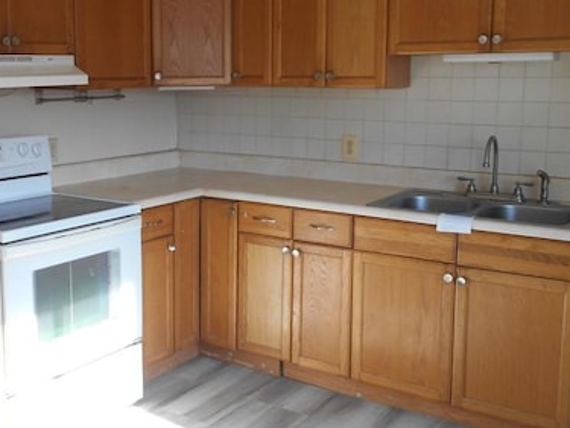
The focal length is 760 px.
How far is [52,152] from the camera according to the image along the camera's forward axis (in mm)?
3606

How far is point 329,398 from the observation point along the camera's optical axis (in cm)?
345

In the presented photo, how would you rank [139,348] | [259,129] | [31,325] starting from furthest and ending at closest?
[259,129] > [139,348] > [31,325]

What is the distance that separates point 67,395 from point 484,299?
1.67 meters

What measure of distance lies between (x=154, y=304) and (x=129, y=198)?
0.51 metres

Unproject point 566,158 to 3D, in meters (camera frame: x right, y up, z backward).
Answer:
(1.19, 0.24, -3.38)

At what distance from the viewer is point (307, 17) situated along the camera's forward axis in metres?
3.58

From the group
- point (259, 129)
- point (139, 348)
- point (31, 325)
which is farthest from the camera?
point (259, 129)

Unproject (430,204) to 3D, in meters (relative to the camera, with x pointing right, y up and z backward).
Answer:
(0.66, 0.05, -3.58)

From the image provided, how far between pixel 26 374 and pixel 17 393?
0.25ft

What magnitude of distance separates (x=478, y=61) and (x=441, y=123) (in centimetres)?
44

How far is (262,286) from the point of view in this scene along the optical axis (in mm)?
3615

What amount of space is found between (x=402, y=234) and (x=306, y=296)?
56cm

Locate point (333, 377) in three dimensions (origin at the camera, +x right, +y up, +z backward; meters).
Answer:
(0.21, -0.74, -3.51)

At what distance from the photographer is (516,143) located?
11.4 ft

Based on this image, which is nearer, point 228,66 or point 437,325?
point 437,325

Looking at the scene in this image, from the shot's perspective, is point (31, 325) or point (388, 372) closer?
point (31, 325)

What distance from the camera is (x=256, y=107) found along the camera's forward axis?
13.6ft

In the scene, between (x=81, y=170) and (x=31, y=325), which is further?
(x=81, y=170)

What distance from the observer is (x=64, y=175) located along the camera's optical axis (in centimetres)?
367

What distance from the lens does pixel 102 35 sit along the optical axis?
3.43 meters

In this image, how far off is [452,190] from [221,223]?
3.58ft

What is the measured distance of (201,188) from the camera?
367 cm
